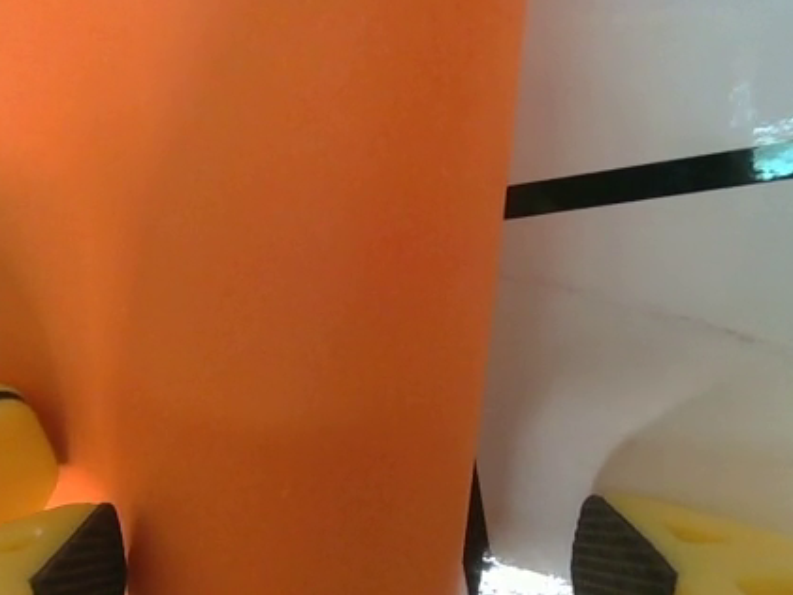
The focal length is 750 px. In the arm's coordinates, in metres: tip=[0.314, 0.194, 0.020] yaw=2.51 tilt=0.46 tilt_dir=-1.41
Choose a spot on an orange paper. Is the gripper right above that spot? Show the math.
Orange paper: pixel (240, 63)
Where the gripper would land: (349, 538)
Gap right in the picture: about -0.009 m
Gap up in the picture: about 0.058 m
Picture right, in the arm's axes = (cos(yaw), sin(yaw)) = (cos(2.51), sin(2.51)) = (-0.807, 0.590)
Picture up, in the arm's axes = (-sin(yaw), cos(yaw)) = (-0.590, -0.807)
Move = gap right * picture right + gap up * picture up = -0.009 * (-0.807, 0.590) + 0.058 * (-0.590, -0.807) = (-0.027, -0.052) m
New position = tip + move = (0.314, 0.194) + (-0.027, -0.052) = (0.287, 0.142) m
Distance to move = sqrt((-0.027)^2 + (-0.052)^2) = 0.059 m
Lined up (within 0.02 m)? 0.059 >= 0.02, so no
